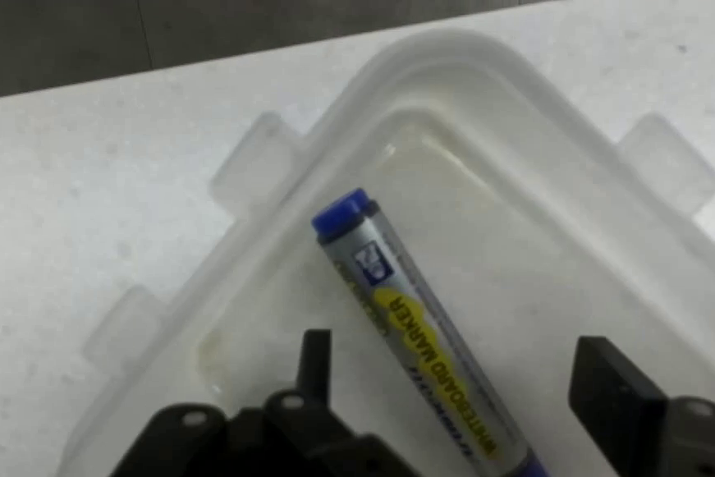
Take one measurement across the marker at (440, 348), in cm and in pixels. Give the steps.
Physical span ≈ 1.8 cm
Opposite edges: (406, 371), (460, 336)
Apparent span = √((460 − 406)² + (371 − 336)²) = 64 px
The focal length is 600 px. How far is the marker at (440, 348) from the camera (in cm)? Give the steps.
Depth = focal length × physical span ÷ apparent span = 600 × 1.8 ÷ 64 = 16.9 cm
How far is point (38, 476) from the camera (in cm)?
20.3
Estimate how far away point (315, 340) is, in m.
0.15
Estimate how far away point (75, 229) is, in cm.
17.9
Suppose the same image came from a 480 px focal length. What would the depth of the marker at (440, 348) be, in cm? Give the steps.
Depth = focal length × physical span ÷ apparent span = 480 × 1.8 ÷ 64 = 13.5 cm
